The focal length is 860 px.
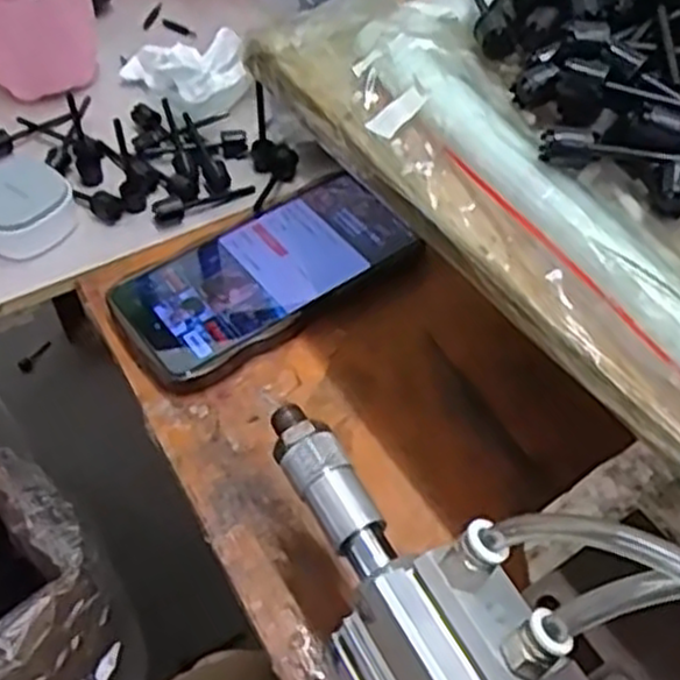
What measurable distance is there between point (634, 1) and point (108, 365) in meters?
1.105

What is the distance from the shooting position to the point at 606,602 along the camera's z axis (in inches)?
9.76

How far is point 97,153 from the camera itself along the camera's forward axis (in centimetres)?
52.4

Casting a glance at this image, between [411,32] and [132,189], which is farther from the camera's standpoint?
[132,189]

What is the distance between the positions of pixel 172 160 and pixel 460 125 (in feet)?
0.796

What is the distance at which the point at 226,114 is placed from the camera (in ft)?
1.769

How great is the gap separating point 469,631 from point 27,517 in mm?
501

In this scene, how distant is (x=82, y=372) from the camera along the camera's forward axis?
4.325ft

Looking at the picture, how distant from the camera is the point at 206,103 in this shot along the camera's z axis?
1.756 feet

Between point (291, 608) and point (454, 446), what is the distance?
4.46 inches

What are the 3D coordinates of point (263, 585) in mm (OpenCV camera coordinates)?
(-32, 104, 368)

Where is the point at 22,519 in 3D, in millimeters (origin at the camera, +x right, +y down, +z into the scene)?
(-252, 142, 680)

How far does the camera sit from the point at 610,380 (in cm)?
26.6

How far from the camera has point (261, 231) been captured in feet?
1.541

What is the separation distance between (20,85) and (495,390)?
15.89 inches

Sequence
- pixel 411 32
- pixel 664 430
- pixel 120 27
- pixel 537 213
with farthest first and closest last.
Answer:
1. pixel 120 27
2. pixel 411 32
3. pixel 537 213
4. pixel 664 430

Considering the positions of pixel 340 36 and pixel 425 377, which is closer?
pixel 340 36

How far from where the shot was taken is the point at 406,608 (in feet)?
0.869

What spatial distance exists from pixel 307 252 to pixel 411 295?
61 mm

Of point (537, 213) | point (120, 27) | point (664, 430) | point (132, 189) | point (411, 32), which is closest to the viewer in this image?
point (664, 430)

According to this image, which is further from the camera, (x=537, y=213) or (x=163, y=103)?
(x=163, y=103)

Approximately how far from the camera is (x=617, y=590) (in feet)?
0.819

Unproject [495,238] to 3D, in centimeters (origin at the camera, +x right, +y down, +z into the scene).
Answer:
(5.5, -3.6, 30.2)
